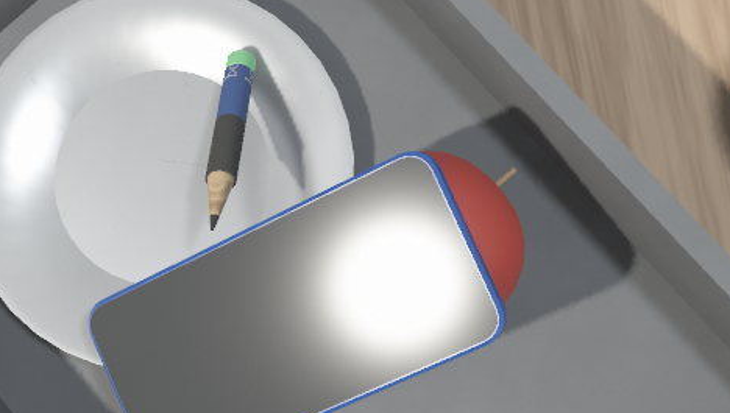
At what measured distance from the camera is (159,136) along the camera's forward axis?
571mm

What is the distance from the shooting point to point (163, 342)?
1.690ft

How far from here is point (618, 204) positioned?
20.60 inches

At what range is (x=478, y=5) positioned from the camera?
50.1 cm

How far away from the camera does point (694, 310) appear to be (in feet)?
1.814

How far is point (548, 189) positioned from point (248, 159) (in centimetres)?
12.7

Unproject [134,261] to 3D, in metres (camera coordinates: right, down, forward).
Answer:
(-0.097, 0.023, 0.564)

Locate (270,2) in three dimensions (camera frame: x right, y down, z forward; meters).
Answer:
(-0.041, -0.089, 0.580)

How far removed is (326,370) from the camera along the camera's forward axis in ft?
1.625

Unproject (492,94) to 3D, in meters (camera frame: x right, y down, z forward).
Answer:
(0.054, -0.048, 0.568)

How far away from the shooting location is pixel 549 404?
0.552 metres

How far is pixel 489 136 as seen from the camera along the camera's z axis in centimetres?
56.8

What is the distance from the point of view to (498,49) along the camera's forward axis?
49.9cm
